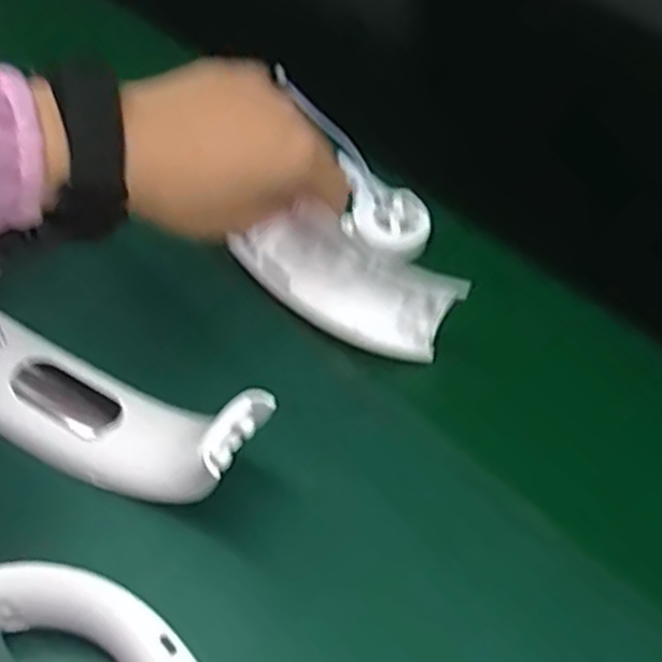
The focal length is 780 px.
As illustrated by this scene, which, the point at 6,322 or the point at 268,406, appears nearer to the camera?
the point at 268,406

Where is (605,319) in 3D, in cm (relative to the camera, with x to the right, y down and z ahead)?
(26.6, -0.8, 80.4)

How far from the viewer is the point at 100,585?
27.7 centimetres

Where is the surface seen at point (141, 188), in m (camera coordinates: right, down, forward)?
(-0.078, -0.057, 0.321)

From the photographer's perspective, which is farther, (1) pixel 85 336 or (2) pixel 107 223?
(1) pixel 85 336

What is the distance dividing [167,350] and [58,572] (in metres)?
0.179

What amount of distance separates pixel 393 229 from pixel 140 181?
18.1 cm

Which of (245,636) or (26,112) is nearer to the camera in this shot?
(26,112)

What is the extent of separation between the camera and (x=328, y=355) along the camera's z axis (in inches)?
17.25

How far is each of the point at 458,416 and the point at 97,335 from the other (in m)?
0.441

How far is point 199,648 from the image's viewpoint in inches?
16.89

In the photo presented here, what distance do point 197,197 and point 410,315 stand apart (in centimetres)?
12.8

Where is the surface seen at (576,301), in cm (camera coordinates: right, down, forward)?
(23.7, -2.5, 80.1)

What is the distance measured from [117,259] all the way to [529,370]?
1.636 ft

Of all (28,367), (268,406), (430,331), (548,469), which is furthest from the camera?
(548,469)

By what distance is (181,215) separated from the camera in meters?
0.344

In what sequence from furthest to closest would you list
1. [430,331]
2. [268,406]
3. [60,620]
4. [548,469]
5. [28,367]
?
[548,469], [430,331], [28,367], [268,406], [60,620]

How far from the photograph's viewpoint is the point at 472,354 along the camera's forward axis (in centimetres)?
78.9

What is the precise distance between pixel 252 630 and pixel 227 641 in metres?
0.016

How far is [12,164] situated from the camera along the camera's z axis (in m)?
0.283

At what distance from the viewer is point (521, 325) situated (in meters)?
0.788

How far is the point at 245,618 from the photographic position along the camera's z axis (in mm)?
436

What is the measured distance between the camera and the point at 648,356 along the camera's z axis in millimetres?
780
